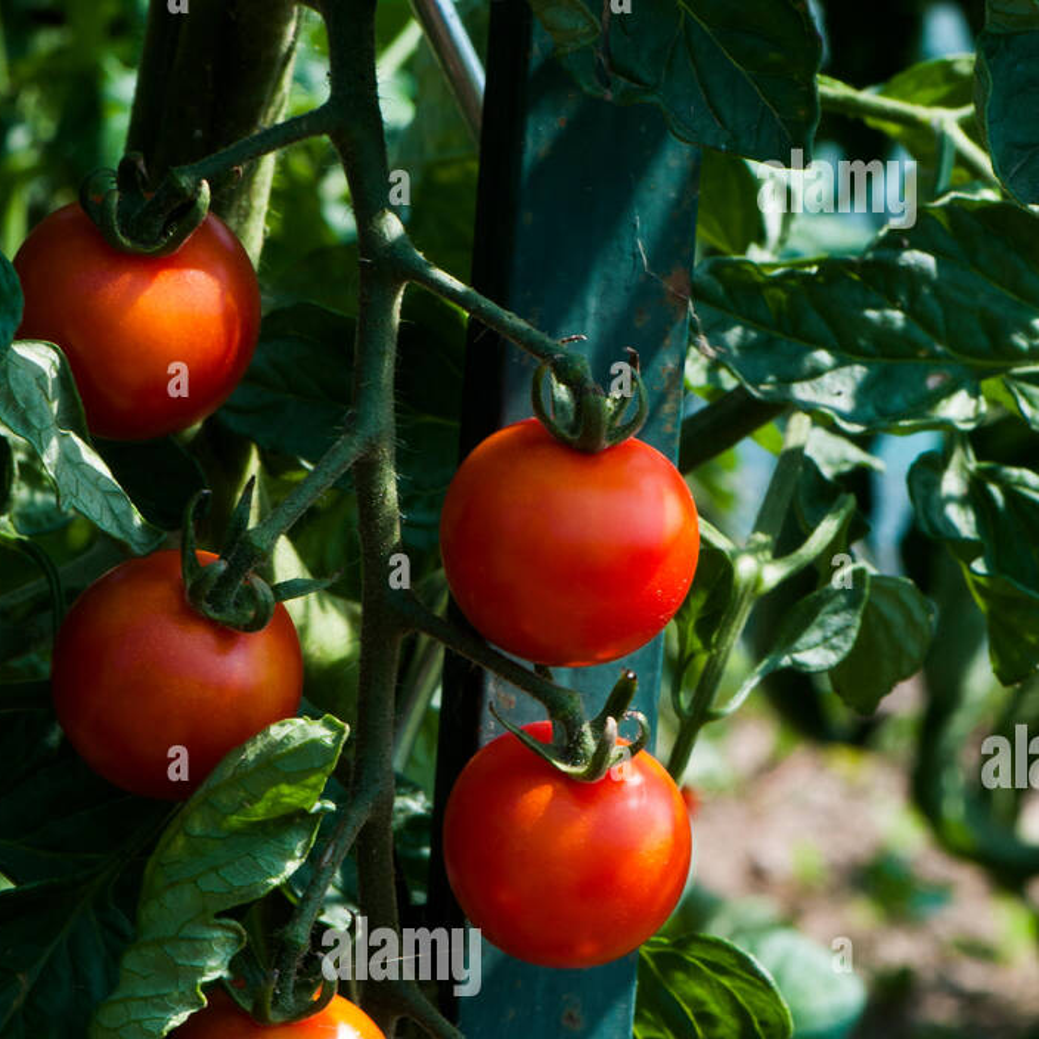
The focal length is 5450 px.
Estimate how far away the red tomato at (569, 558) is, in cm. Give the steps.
Edge pixels: (439, 542), (699, 542)
Real span ~ 3.0 cm
Span in the image = 699 - 439 = 260 px
Depth = focal length * real span / span in the image = 5450 * 3.0 / 260 = 62.9 cm
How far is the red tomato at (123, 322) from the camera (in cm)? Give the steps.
Edge pixels: (20, 322), (260, 322)
Real span ~ 2.8 cm
Span in the image = 260 - 20 = 240 px
Depth = focal length * real span / span in the image = 5450 * 2.8 / 240 = 63.6 cm
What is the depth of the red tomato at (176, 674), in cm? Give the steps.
Edge pixels: (51, 674), (303, 674)
Real span ~ 2.9 cm
Span in the image = 303 - 51 = 252 px
Depth = focal length * real span / span in the image = 5450 * 2.9 / 252 = 62.7 cm
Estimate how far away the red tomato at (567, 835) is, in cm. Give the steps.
Edge pixels: (442, 847), (691, 847)
Real span ~ 2.9 cm
Span in the image = 691 - 442 = 249 px
Depth = focal length * real span / span in the image = 5450 * 2.9 / 249 = 63.5 cm
